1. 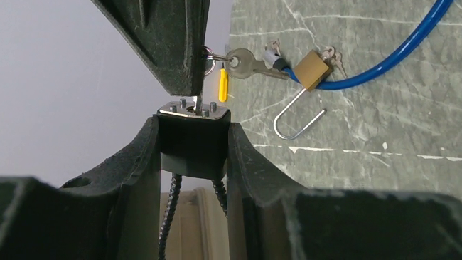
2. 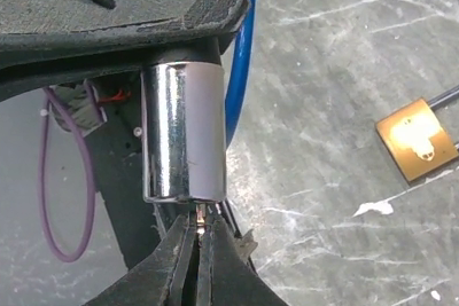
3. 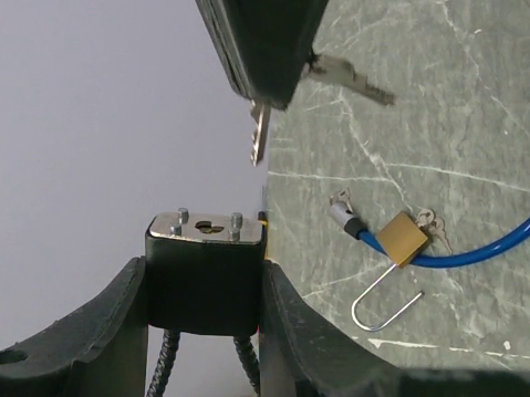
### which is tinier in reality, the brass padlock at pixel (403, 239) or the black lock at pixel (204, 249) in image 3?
the black lock

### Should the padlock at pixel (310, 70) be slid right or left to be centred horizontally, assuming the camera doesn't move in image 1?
left

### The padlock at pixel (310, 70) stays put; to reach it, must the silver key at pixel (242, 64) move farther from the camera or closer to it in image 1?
farther

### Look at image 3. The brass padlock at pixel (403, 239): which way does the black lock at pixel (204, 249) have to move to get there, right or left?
right

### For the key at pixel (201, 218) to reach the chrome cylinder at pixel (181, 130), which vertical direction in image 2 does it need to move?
up

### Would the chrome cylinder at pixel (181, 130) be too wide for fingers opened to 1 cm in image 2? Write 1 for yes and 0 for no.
1

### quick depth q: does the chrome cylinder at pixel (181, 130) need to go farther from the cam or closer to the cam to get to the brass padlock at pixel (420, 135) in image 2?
farther

